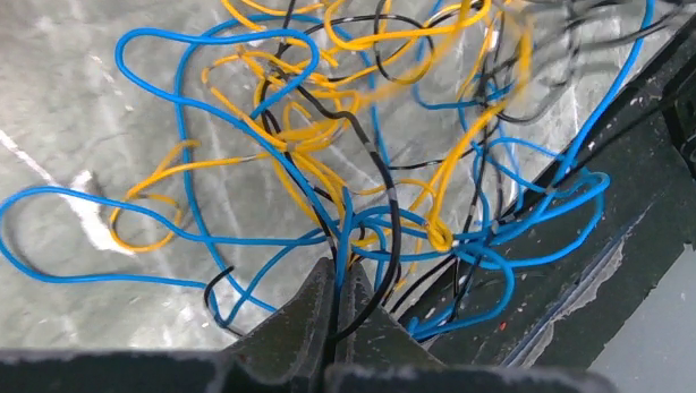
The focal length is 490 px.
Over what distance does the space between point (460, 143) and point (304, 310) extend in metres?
0.145

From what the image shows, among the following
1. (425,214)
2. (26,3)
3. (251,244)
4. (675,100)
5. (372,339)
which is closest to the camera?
(372,339)

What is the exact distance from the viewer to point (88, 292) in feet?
0.556

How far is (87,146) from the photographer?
162mm

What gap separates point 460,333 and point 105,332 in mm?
159

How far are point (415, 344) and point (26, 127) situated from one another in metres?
0.140

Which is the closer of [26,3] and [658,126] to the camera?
[26,3]

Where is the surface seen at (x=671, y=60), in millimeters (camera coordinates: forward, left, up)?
(274, -185, 78)

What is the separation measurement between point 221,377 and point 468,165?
0.206m

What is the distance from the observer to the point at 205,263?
18.5cm

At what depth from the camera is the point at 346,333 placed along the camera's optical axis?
8.9 cm

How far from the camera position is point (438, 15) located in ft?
0.679

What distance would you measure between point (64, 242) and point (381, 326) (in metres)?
0.124

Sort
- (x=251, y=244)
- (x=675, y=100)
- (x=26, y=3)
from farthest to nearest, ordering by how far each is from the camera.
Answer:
(x=675, y=100), (x=251, y=244), (x=26, y=3)

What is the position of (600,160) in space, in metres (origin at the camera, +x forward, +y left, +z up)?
(0.262, -0.138, 0.020)

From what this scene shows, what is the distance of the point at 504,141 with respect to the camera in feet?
0.767

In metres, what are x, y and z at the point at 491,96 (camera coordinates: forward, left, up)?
(0.226, -0.067, 0.046)

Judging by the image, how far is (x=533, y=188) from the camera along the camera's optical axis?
24.7cm

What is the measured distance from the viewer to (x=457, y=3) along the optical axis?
0.210 m

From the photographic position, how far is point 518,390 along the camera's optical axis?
3.2 centimetres

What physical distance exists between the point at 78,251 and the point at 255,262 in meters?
0.061

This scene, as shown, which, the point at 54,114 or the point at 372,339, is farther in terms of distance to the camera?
the point at 54,114

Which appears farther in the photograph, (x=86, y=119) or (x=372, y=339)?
(x=86, y=119)
